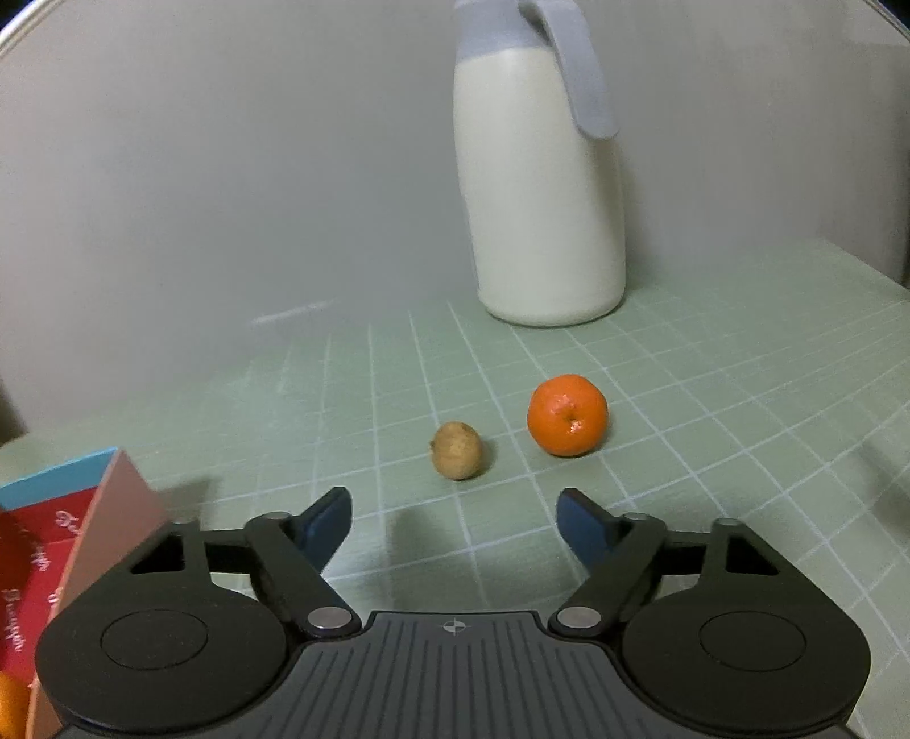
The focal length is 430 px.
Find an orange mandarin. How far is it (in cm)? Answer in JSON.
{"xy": [567, 415], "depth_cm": 18.1}
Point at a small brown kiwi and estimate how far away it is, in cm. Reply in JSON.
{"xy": [458, 451], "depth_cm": 18.5}
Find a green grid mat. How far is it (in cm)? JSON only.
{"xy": [711, 432], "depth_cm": 18.9}
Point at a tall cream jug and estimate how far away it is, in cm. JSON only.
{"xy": [541, 188], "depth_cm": 24.6}
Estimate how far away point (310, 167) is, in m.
0.328
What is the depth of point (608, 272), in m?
0.289
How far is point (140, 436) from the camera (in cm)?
28.6
